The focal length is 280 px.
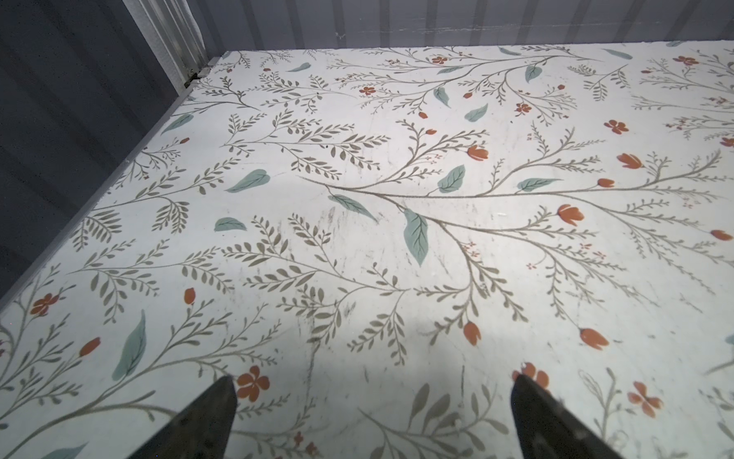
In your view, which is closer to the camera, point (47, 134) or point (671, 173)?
point (671, 173)

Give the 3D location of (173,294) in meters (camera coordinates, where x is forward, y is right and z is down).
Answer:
(0.163, -0.112, 0.035)

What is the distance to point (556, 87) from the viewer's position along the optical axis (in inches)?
10.10

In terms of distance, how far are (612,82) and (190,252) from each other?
37.8 cm

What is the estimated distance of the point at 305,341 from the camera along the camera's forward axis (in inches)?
5.57

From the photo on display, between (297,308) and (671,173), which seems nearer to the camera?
(297,308)

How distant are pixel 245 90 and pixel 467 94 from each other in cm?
22.4

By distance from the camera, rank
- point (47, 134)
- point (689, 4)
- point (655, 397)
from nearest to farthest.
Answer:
point (655, 397) → point (47, 134) → point (689, 4)

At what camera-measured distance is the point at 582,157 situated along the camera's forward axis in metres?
0.202

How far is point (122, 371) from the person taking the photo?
14.0 centimetres

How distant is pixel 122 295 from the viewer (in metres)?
0.165

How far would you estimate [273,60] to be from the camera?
1.086 feet

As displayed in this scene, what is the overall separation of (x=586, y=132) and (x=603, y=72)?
103mm

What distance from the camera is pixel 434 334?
138mm

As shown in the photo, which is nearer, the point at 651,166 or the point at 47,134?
the point at 651,166

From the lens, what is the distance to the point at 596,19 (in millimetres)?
321

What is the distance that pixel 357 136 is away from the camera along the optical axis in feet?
0.778

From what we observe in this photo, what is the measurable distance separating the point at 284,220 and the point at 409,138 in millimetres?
119

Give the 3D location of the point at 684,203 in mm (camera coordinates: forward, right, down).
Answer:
(172, 202, -15)

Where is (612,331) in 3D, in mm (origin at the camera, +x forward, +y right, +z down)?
(132, 120, 47)

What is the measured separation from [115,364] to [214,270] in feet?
0.198

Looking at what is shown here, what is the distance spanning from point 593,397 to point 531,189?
11.8 cm

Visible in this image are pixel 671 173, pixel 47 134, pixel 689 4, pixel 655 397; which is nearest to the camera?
pixel 655 397
